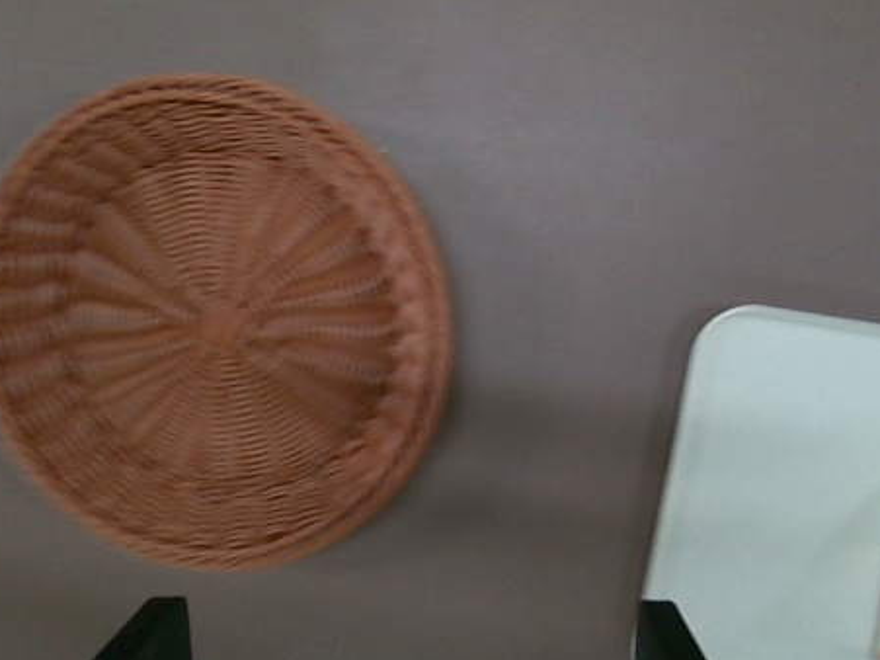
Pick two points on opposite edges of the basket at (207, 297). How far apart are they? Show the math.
Actual size ~ 28.8 cm
Edge pixels: (208, 77), (208, 567)
Size in the image = 567 - 77 = 490 px
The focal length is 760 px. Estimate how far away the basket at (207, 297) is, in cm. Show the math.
Depth = focal length * actual size / size in the image = 760 * 28.8 / 490 = 44.7 cm
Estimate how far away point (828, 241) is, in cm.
47.2
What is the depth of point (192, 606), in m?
0.528
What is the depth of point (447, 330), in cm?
43.4
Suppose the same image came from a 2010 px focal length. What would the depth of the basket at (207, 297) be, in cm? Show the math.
Depth = focal length * actual size / size in the image = 2010 * 28.8 / 490 = 118.1 cm
